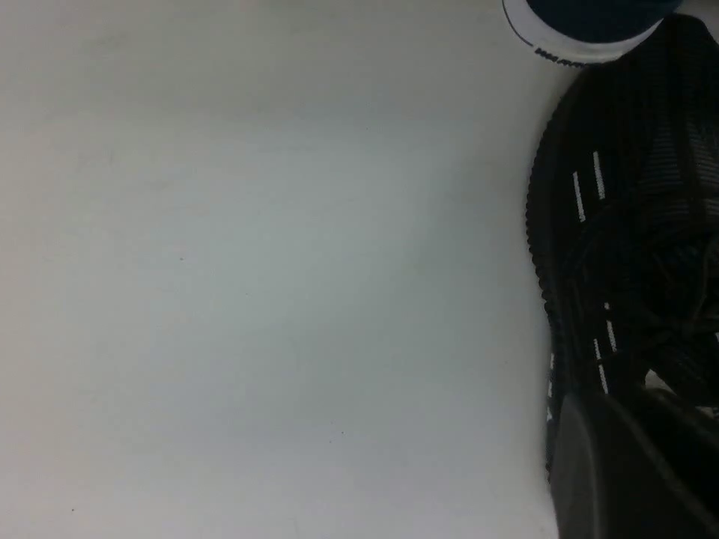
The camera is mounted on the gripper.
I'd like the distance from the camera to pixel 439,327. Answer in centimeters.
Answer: 35.6 cm.
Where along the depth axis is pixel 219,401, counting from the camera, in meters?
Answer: 0.345 m.
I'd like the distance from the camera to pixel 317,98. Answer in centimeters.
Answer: 35.2 cm.
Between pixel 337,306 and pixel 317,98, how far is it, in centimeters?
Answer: 10.9 cm.
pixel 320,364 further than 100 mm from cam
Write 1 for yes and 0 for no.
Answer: 1
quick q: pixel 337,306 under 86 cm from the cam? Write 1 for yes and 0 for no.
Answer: 1
